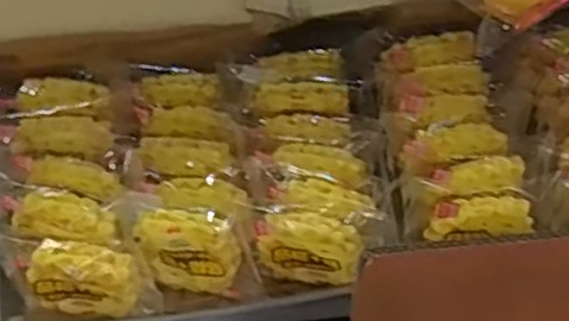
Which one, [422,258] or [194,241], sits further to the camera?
[194,241]

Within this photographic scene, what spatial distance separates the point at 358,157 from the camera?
1.851 feet

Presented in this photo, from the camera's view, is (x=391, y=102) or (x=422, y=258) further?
(x=391, y=102)

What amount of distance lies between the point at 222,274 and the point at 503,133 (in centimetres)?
23.7

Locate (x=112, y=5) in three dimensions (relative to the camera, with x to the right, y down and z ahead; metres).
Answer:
(-0.122, -0.110, 0.526)

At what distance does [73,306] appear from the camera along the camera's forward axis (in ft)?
1.827

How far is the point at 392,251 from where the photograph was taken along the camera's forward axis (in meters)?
0.485

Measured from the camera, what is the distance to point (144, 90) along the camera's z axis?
591mm

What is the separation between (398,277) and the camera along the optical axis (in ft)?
1.623

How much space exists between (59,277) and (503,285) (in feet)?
1.035

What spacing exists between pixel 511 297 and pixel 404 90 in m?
0.173

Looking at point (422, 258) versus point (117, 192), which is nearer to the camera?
point (422, 258)

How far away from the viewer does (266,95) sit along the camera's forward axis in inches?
23.15

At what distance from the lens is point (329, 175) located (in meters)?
0.557

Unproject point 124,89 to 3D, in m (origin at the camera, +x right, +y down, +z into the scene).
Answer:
(-0.123, -0.054, 0.570)

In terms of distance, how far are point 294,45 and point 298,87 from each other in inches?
1.32

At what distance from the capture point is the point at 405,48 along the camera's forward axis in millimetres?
578

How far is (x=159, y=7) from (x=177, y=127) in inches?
4.01

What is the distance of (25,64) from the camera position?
1.828 ft

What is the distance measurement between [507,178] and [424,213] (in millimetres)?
66

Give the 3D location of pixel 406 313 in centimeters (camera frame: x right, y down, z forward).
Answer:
(8.8, 11.0, 53.4)
